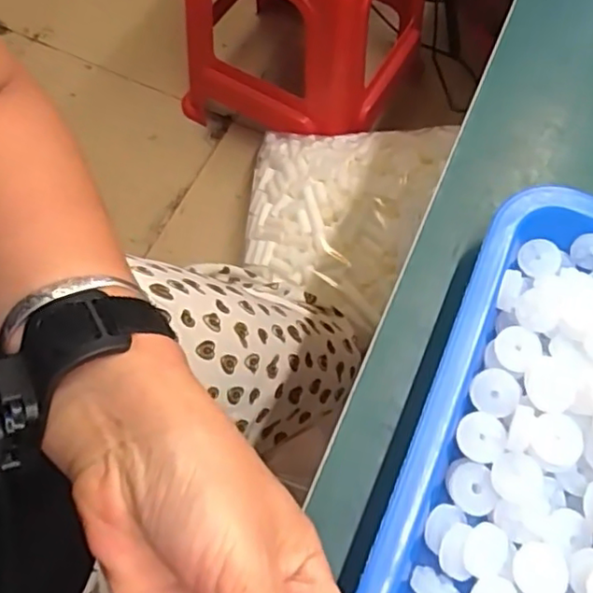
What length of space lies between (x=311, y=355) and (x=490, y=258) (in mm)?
351

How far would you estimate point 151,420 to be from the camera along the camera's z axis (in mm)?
225

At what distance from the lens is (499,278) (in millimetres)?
297

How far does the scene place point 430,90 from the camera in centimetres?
137.7

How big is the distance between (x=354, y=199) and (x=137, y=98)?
24.95 inches

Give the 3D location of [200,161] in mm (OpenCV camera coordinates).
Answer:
(-200, -287, 1249)

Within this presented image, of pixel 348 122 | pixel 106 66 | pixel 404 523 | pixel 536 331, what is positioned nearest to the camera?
pixel 404 523

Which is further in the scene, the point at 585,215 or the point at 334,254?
the point at 334,254

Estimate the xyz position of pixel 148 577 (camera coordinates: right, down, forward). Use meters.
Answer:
(-0.052, 0.097, 0.231)

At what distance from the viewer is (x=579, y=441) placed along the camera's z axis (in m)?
0.27

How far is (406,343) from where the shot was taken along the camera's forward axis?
31.3 cm

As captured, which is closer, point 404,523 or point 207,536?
point 207,536

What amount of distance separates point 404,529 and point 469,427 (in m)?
0.05

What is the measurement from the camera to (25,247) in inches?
10.42

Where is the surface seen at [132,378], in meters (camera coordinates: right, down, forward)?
(-0.061, 0.029, 0.233)

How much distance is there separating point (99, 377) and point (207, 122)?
1110 mm

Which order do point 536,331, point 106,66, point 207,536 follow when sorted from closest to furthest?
point 207,536
point 536,331
point 106,66

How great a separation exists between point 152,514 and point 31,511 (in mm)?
196

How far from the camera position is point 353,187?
36.95 inches

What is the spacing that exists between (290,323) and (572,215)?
1.175 ft

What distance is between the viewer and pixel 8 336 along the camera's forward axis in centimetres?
25.4

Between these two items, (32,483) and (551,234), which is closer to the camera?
(551,234)

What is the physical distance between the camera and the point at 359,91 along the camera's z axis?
106.5 centimetres
